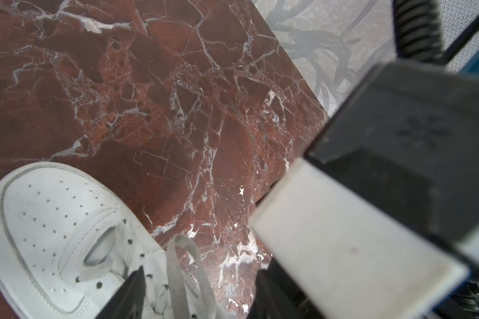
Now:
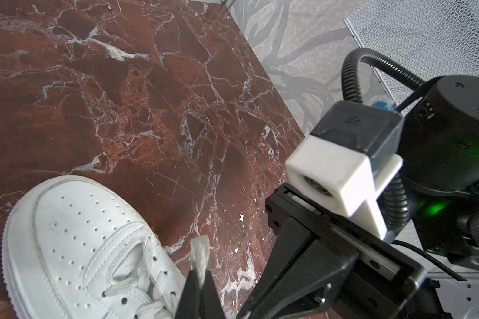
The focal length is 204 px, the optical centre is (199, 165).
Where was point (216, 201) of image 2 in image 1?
[212, 176]
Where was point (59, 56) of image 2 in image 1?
[27, 35]
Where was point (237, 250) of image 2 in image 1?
[236, 225]
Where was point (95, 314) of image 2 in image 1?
[72, 299]
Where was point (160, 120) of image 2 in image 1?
[146, 95]
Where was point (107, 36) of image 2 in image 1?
[80, 7]
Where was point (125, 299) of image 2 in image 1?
[100, 283]
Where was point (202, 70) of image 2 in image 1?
[193, 34]
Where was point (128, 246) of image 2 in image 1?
[99, 231]
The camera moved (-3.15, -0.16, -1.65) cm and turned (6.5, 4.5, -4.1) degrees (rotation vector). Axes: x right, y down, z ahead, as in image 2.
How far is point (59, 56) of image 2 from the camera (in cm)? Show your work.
Same point in image 1: (27, 35)
Lens distortion: small, but non-square pixels can throw off triangulation
Depth by eye ≈ 23.5 cm
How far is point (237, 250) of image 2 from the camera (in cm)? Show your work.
Same point in image 1: (236, 225)
Lens distortion: small, but non-square pixels can throw off triangulation
Depth by eye ≈ 29.8 cm
